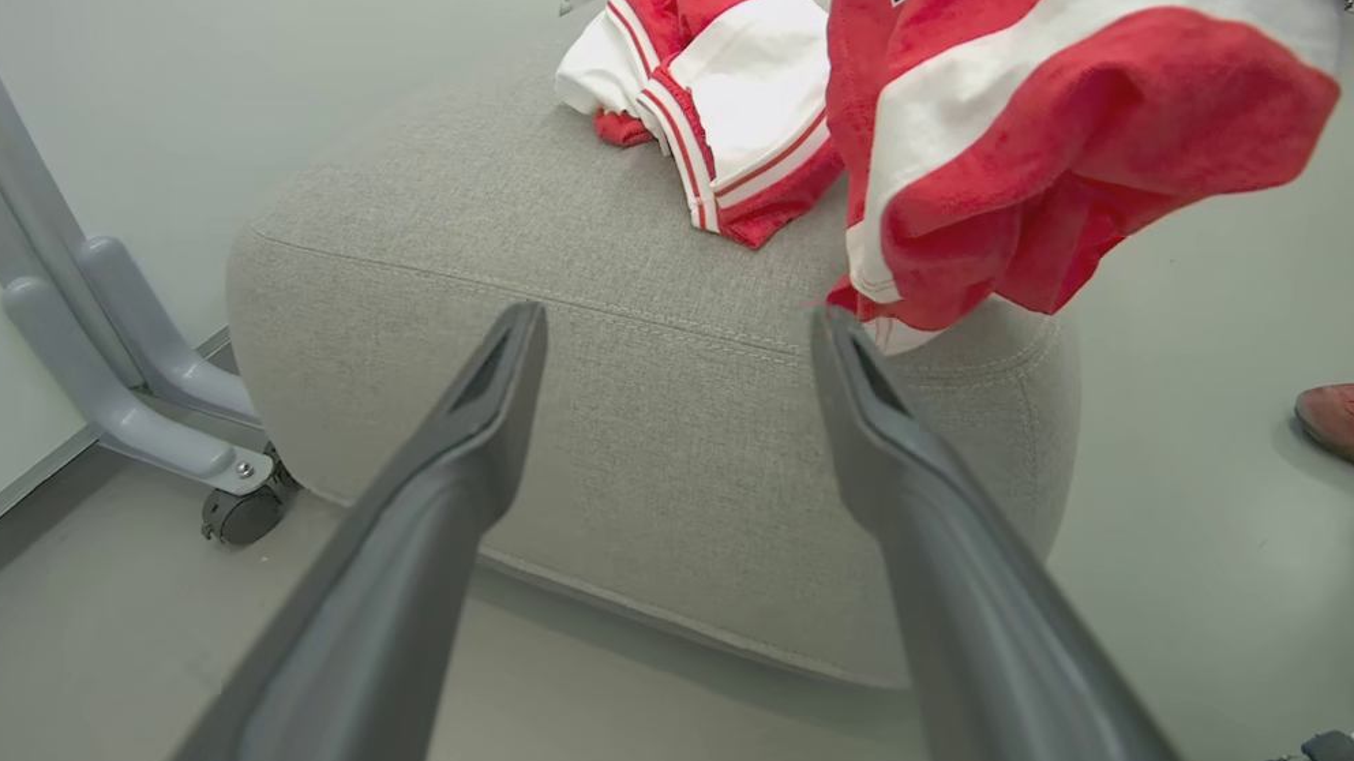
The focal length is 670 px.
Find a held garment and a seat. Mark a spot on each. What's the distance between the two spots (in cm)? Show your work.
Held garment: pixel (1041, 79), depth ≈ 15.4 cm
Seat: pixel (602, 272), depth ≈ 36.1 cm
Difference in the image plane ≈ 12.5 cm
Depth difference = 36.1 - 15.4 = 20.7 cm
Total distance = √(difference in the image plane² + depth difference²) = √(12.5² + 20.7²) = 24.2 cm
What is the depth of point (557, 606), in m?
0.55
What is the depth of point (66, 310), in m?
0.58
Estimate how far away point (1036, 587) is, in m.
0.06
